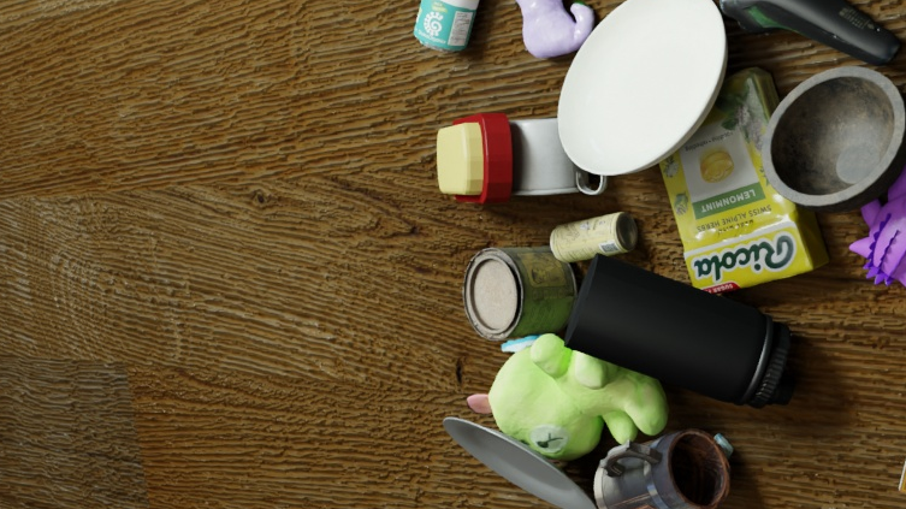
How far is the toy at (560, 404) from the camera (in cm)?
106.3
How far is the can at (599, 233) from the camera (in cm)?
105.8
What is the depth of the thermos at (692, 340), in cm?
95.0
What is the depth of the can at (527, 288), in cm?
108.8
